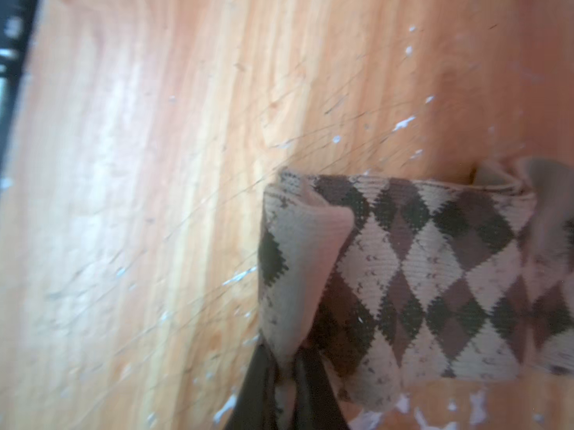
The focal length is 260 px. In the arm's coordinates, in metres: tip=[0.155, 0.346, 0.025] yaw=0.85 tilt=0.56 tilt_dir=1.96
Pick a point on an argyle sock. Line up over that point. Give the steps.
Argyle sock: at (426, 281)
Going straight down, the gripper lands at: (282, 338)
Gap right in the picture ≈ 0.064 m
Gap up in the picture ≈ 0.014 m
Picture right, in the arm's axes = (cos(yaw), sin(yaw)) = (cos(0.85), sin(0.85)) = (0.660, 0.751)
Picture up, in the arm's axes = (-sin(yaw), cos(yaw)) = (-0.751, 0.660)
Move = gap right × picture right + gap up × picture up = 0.064 × (0.660, 0.751) + 0.014 × (-0.751, 0.660) = (0.032, 0.057) m
Goal = tip + move = (0.155, 0.346) + (0.032, 0.057) = (0.187, 0.403) m
Distance to move = √(0.032² + 0.057²) = 0.065 m
Lined up before the move (within 0.02 m)? 0.065 ≥ 0.02, so no
